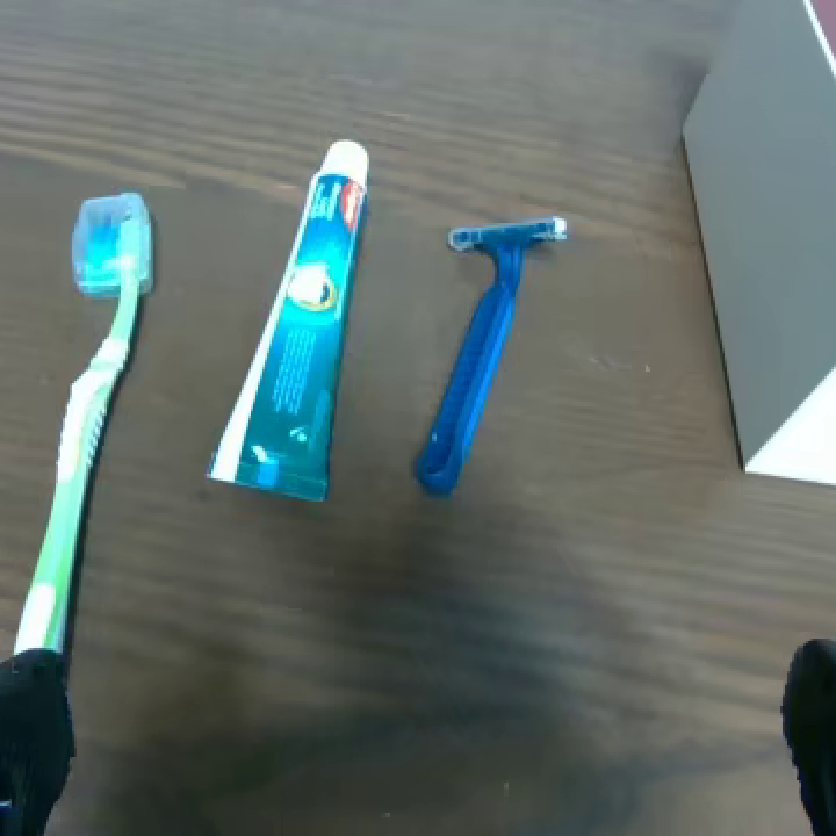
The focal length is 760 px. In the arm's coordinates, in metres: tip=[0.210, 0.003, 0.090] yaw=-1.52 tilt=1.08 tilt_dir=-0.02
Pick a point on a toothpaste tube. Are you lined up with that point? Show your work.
Toothpaste tube: pixel (272, 456)
Going straight down, the gripper lands at: (350, 811)
Offset right in the picture ≈ -0.028 m
Offset up in the picture ≈ 0.091 m
Picture right, in the arm's axes = (cos(yaw), sin(yaw)) = (cos(-1.52), sin(-1.52)) = (0.051, -0.999)
Picture up, in the arm's axes = (-sin(yaw), cos(yaw)) = (0.999, 0.051)
Move = offset right × picture right + offset up × picture up = -0.028 × (0.051, -0.999) + 0.091 × (0.999, 0.051) = (0.089, 0.033) m
Goal = tip + move = (0.210, 0.003) + (0.089, 0.033) = (0.299, 0.036) m
Length of the move = √(0.089² + 0.033²) = 0.095 m
Lined up (within 0.02 m)? 0.095 ≥ 0.02, so no
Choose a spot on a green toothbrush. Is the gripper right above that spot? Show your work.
Green toothbrush: pixel (112, 231)
Going straight down, the gripper lands at: (350, 811)
Offset right in the picture ≈ -0.091 m
Offset up in the picture ≈ 0.173 m
Picture right, in the arm's axes = (cos(yaw), sin(yaw)) = (cos(-1.52), sin(-1.52)) = (0.051, -0.999)
Picture up, in the arm's axes = (-sin(yaw), cos(yaw)) = (0.999, 0.051)
Move = offset right × picture right + offset up × picture up = -0.091 × (0.051, -0.999) + 0.173 × (0.999, 0.051) = (0.168, 0.100) m
Goal = tip + move = (0.210, 0.003) + (0.168, 0.100) = (0.378, 0.103) m
Length of the move = √(0.168² + 0.100²) = 0.196 m
Lined up (within 0.02 m)? 0.196 ≥ 0.02, so no
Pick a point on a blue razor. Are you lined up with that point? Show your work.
Blue razor: pixel (505, 240)
Going straight down, the gripper lands at: (350, 811)
Offset right in the picture ≈ 0.047 m
Offset up in the picture ≈ 0.195 m
Picture right, in the arm's axes = (cos(yaw), sin(yaw)) = (cos(-1.52), sin(-1.52)) = (0.051, -0.999)
Picture up, in the arm's axes = (-sin(yaw), cos(yaw)) = (0.999, 0.051)
Move = offset right × picture right + offset up × picture up = 0.047 × (0.051, -0.999) + 0.195 × (0.999, 0.051) = (0.197, -0.037) m
Goal = tip + move = (0.210, 0.003) + (0.197, -0.037) = (0.407, -0.034) m
Length of the move = √(0.197² + (-0.037)²) = 0.200 m
Lined up (within 0.02 m)? 0.200 ≥ 0.02, so no
